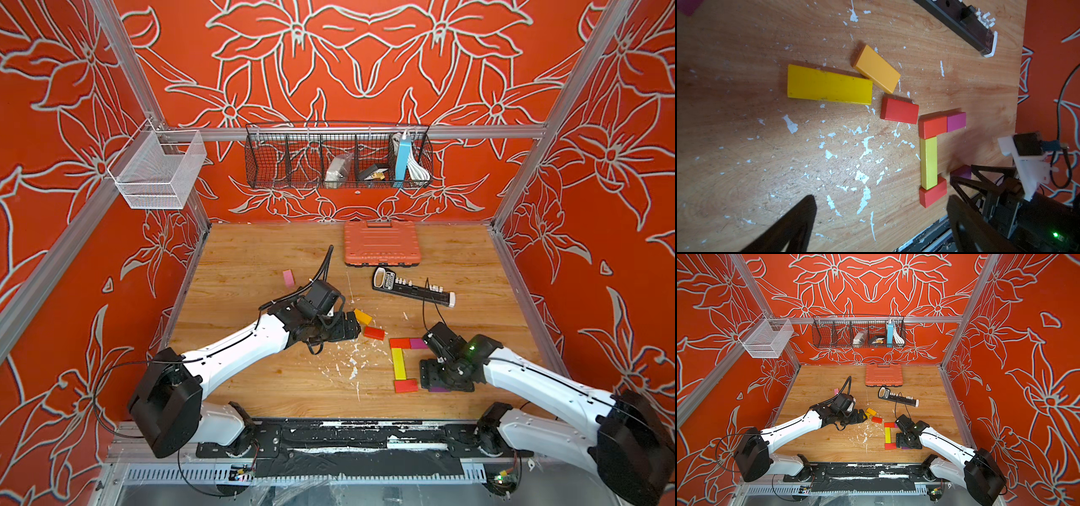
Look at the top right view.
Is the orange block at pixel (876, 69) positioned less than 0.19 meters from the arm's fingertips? yes
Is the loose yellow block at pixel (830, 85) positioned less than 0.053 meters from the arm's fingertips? no
